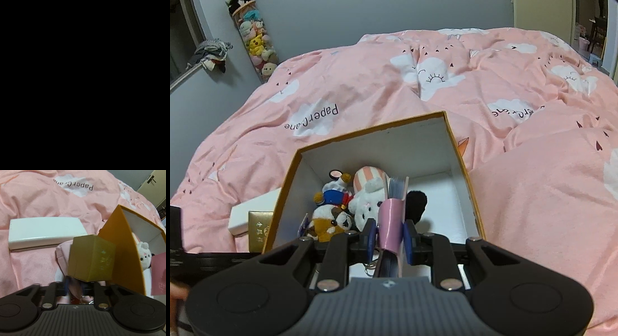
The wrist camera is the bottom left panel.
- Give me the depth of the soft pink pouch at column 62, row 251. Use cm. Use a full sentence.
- The z-distance from the camera to the soft pink pouch at column 62, row 251 is 15.0 cm.
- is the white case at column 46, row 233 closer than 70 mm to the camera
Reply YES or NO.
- NO.
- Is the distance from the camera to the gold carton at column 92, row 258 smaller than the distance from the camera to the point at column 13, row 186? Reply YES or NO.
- YES.
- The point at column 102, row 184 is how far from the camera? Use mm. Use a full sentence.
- From the viewpoint of this photo, the point at column 102, row 184 is 318 mm away.
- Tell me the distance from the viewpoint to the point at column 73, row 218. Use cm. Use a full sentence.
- The point at column 73, row 218 lies at roughly 20.3 cm from the camera.
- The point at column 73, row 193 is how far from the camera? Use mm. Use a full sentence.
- In camera coordinates, the point at column 73, row 193 has a depth of 312 mm.
